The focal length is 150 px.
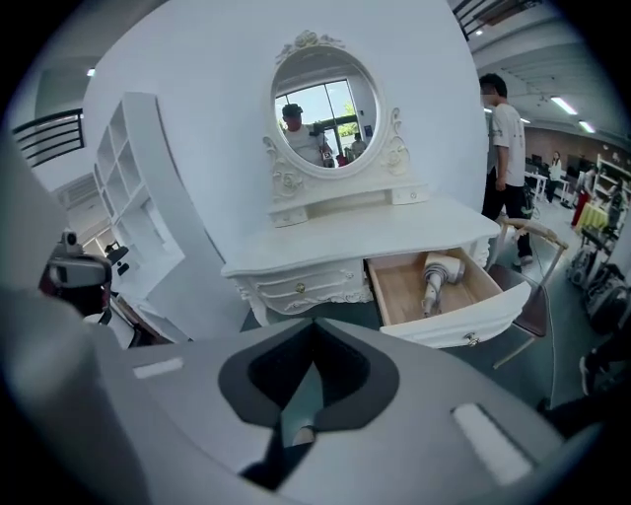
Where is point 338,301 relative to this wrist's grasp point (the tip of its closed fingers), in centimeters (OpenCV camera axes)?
(9.4, 13.7, 43.5)

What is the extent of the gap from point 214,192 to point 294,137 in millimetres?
605

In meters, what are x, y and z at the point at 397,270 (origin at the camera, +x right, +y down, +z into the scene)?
(0.287, 0.069, 0.478)

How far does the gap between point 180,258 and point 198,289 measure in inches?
9.55

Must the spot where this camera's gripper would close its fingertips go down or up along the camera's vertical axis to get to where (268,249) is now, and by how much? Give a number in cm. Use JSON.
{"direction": "up", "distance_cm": 6.0}

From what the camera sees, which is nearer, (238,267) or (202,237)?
(238,267)

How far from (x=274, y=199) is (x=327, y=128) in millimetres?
443

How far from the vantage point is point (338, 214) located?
0.67 m

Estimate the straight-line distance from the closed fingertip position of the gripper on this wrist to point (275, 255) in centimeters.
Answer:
41.0

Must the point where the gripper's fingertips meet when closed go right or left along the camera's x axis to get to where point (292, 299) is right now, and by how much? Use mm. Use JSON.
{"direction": "left", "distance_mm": 78}

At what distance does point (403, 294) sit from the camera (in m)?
0.40

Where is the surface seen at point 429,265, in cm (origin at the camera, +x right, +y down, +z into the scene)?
(34.2, 4.5, 38.3)

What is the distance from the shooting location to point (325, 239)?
50.9 centimetres

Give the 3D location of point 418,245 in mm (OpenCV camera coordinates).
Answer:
(290, -16, 372)

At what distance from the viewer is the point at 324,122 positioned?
1.877 feet

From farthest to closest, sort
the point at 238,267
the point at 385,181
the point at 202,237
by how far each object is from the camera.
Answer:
1. the point at 202,237
2. the point at 385,181
3. the point at 238,267

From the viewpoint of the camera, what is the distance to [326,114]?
55.2 cm

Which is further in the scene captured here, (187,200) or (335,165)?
(187,200)

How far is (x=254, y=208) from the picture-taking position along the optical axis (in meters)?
0.84

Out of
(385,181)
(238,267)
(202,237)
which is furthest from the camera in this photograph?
(202,237)

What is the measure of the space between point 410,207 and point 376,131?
14.81 inches

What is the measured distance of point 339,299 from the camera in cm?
53.7

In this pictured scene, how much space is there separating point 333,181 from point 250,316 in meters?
1.29

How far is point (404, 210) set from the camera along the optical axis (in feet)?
1.80

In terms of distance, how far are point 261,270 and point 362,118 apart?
78.8 centimetres

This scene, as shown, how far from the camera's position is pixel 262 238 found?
65.0 cm

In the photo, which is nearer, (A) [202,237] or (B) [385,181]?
(B) [385,181]
